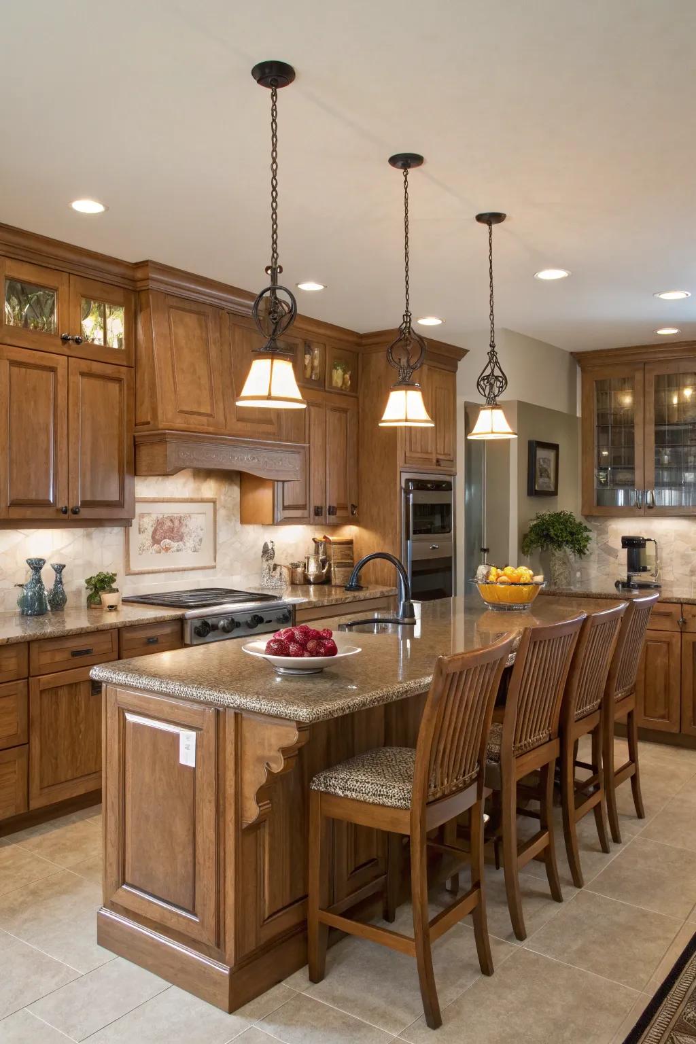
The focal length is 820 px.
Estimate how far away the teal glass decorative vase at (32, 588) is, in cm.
402.0
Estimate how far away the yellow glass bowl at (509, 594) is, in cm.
397.5
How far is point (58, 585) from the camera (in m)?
4.20
